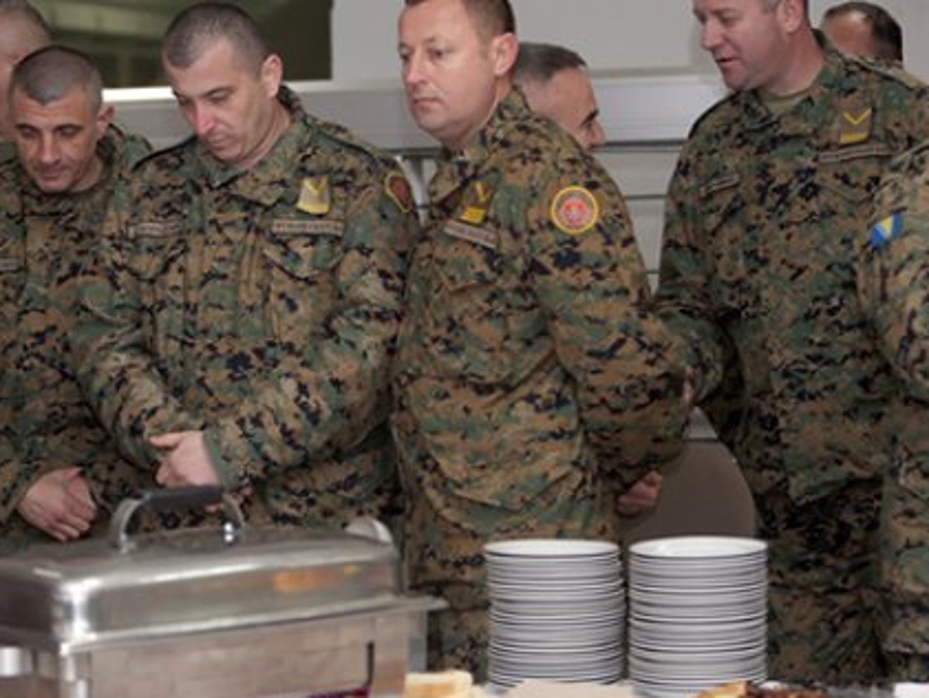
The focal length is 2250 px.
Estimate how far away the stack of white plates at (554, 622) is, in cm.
306.2
